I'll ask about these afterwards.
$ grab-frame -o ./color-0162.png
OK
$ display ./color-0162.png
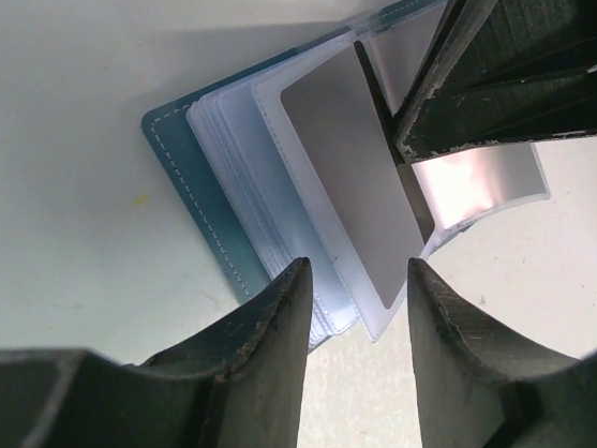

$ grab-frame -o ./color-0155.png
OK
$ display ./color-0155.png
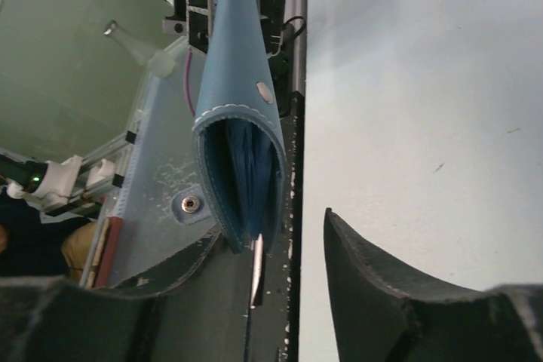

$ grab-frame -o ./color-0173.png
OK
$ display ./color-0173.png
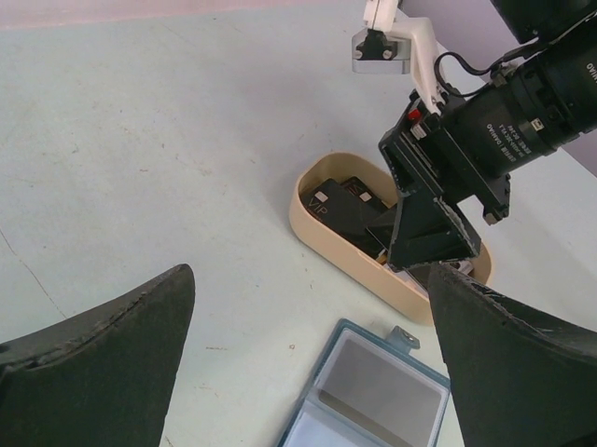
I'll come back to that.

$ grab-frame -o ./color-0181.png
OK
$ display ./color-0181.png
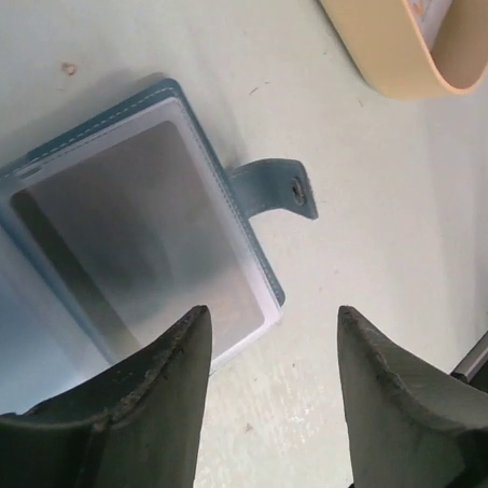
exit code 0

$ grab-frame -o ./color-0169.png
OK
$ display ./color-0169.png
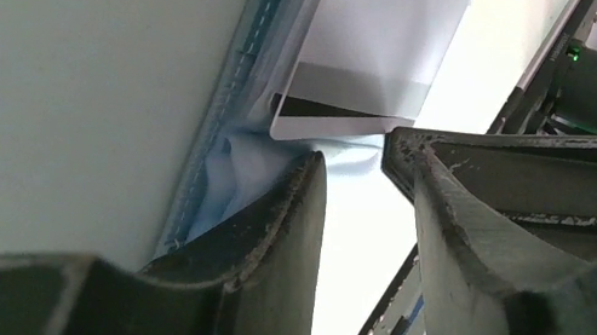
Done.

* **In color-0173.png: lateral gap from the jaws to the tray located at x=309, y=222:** 0.3 centimetres left
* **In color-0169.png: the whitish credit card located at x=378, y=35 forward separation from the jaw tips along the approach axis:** 2.1 centimetres
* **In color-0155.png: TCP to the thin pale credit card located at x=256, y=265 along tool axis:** 10.0 centimetres
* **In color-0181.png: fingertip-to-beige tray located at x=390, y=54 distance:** 13.3 centimetres
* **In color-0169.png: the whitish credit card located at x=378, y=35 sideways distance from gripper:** 0.3 centimetres right
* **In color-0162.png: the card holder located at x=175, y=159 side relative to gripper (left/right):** Left
